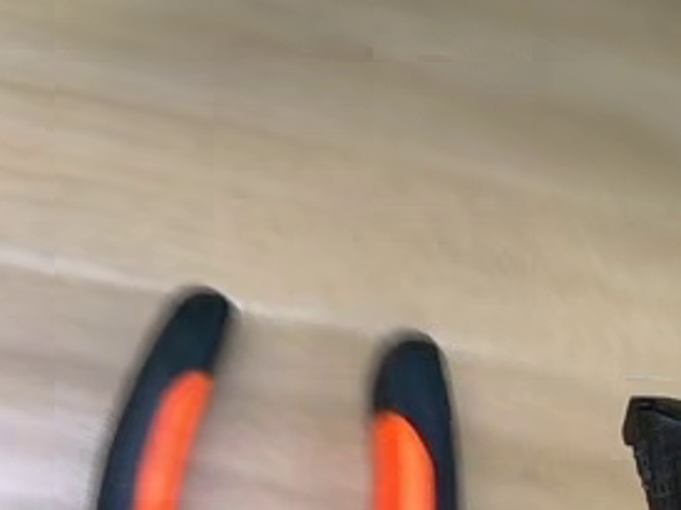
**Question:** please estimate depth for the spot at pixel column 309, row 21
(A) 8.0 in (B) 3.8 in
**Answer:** (A) 8.0 in

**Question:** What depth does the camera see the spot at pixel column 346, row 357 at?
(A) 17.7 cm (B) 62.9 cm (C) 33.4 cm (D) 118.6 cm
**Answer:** (A) 17.7 cm

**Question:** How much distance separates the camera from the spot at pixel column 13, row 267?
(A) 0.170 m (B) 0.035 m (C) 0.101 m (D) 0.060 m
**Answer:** (A) 0.170 m

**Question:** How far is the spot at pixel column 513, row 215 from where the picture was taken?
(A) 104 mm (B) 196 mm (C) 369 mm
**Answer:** (B) 196 mm

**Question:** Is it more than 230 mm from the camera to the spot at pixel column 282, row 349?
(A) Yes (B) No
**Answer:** (B) No

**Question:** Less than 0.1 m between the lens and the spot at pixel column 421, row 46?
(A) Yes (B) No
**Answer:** (B) No

